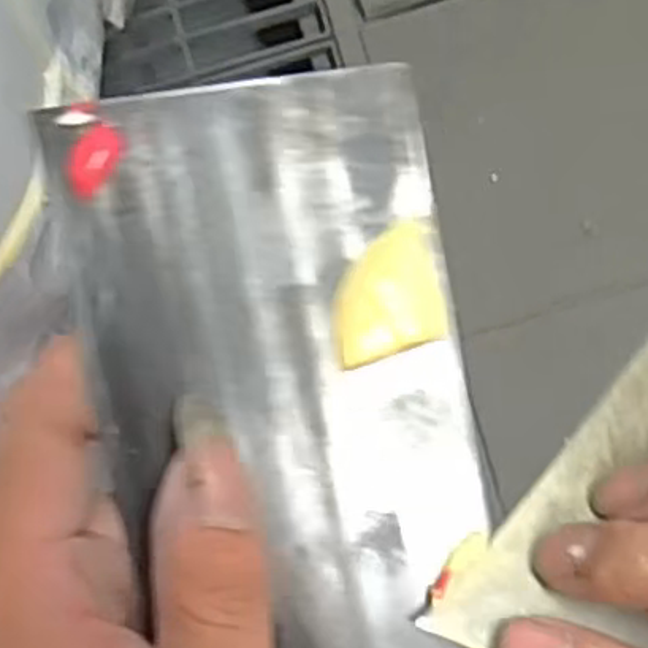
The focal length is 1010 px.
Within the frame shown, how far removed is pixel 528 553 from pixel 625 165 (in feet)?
3.423

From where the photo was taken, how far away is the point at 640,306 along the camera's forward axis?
47.31 inches

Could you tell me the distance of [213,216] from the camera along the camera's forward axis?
21.1 cm

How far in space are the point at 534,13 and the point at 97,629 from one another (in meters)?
1.108

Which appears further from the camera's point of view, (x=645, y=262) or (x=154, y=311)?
(x=645, y=262)

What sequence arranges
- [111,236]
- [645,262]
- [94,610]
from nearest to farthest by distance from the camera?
[94,610], [111,236], [645,262]

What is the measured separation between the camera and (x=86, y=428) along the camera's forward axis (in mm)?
204

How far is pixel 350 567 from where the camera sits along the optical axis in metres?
0.210

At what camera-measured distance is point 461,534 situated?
0.704 feet

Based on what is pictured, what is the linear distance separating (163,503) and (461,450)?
6.4 centimetres

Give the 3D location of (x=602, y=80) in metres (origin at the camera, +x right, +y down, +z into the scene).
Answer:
(0.322, -0.281, 1.170)

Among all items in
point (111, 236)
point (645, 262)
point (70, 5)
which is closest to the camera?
point (111, 236)

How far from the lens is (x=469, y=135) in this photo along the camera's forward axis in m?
1.225

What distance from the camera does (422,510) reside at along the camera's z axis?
0.214 m

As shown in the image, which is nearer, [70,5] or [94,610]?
[94,610]

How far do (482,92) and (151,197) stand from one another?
1055 millimetres

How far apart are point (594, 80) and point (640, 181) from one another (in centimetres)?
12.8

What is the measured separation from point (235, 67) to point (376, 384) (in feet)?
3.805

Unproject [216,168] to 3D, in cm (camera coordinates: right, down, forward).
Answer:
(-2.1, -3.1, 21.1)

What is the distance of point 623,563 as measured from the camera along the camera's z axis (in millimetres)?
190

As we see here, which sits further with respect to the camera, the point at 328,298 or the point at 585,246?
the point at 585,246

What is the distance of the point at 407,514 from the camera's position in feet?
0.699

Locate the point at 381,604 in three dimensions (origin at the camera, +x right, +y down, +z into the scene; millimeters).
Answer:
(12, 59, 210)
